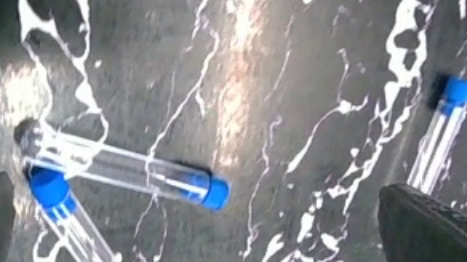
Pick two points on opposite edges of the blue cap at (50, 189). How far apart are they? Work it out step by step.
Real size ≈ 1.5 cm
Endpoints: (40, 168), (58, 205)
Apparent size = √((58 − 40)² + (205 − 168)²) = 41 px
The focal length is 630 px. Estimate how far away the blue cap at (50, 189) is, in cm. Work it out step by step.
Depth = focal length × real size / apparent size = 630 × 1.5 / 41 = 23.0 cm
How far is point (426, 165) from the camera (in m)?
0.323
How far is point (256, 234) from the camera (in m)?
0.286
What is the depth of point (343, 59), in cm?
27.6
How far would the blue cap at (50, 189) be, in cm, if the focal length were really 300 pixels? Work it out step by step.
Depth = focal length × real size / apparent size = 300 × 1.5 / 41 = 11.0 cm
